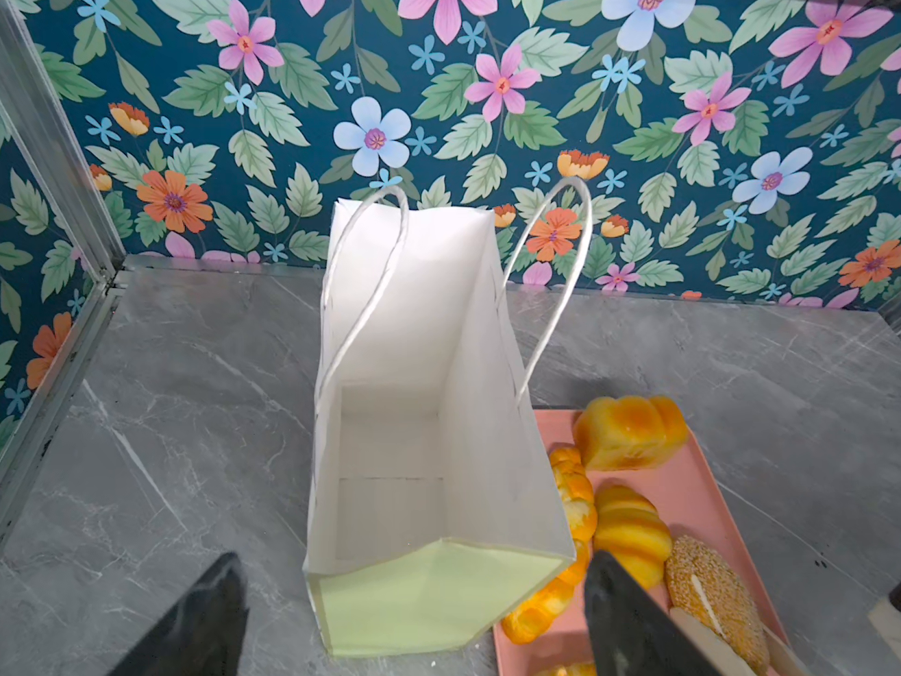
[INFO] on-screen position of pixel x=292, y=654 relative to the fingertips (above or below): below
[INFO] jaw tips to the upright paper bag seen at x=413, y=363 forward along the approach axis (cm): 30.9
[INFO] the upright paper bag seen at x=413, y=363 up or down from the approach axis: down
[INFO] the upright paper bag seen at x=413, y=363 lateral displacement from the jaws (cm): left by 0.1
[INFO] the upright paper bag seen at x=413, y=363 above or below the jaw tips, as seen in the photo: above
